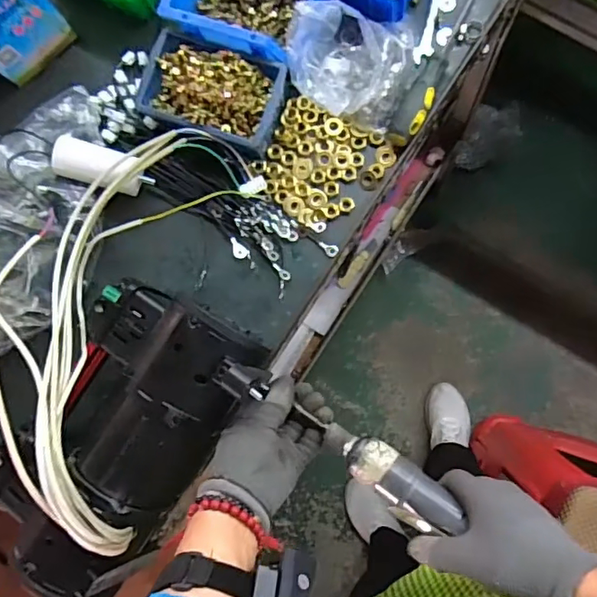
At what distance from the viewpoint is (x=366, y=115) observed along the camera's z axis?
56.0 centimetres

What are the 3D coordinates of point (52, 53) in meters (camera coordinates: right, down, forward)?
(-0.280, -0.281, 0.627)

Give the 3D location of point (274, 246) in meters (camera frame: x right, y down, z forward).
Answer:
(-0.025, -0.056, 0.568)

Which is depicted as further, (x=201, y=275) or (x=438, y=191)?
(x=438, y=191)

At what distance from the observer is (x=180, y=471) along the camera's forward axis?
485mm

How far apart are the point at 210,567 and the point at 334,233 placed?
0.338 meters

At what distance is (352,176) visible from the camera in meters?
0.566

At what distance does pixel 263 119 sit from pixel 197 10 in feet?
0.509

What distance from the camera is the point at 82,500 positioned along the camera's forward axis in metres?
0.425

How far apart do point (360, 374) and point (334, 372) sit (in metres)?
0.069

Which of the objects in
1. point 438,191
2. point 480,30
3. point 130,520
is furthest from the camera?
point 438,191

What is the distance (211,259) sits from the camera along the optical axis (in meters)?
0.588

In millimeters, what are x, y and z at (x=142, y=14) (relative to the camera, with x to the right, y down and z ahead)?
(-174, -320, 608)

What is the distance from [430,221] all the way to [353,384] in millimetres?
446

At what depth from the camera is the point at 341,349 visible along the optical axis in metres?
1.292

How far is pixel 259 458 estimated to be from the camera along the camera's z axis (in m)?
0.449

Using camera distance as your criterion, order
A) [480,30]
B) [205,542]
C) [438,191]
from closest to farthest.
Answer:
1. [205,542]
2. [480,30]
3. [438,191]

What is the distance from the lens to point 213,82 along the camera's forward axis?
53.3 cm

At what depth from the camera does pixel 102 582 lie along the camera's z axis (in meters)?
0.461

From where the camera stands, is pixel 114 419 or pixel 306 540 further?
pixel 306 540

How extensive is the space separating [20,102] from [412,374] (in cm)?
93.7

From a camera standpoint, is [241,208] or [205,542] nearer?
[205,542]

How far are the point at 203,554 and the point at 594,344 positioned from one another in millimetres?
1196
